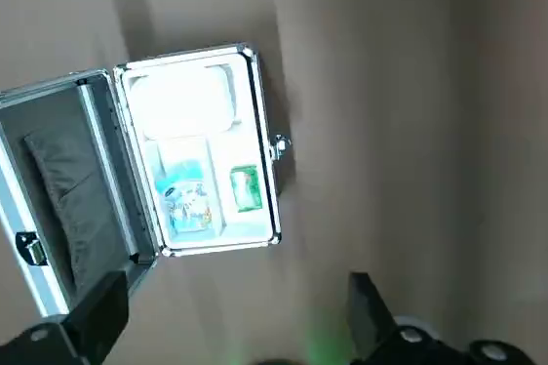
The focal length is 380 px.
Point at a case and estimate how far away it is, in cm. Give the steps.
Pixel: (118, 169)
Edge pixels: (104, 70), (159, 256)
Span in pixels = sqrt((159 - 104)**2 + (256 - 70)**2) = 194 px
True span ~ 24.9 cm
Depth = focal length * true span / span in pixels = 380 * 24.9 / 194 = 48.8 cm
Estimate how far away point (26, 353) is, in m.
0.09
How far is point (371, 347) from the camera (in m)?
0.11
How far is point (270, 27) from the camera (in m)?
0.52
